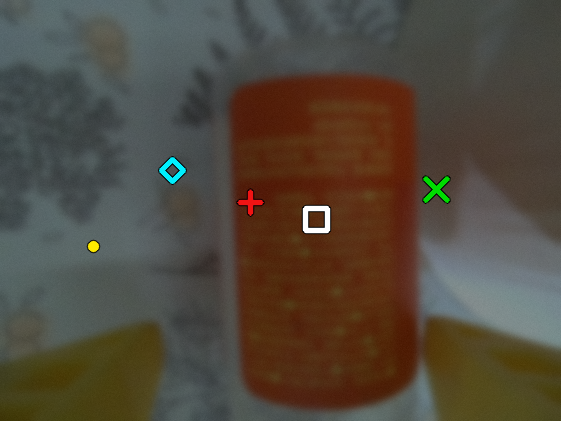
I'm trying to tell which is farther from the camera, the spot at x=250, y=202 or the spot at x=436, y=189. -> the spot at x=436, y=189
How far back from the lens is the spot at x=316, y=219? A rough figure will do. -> ~8 cm
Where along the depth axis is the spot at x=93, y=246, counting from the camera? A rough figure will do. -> ~11 cm
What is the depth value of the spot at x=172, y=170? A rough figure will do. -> ~12 cm
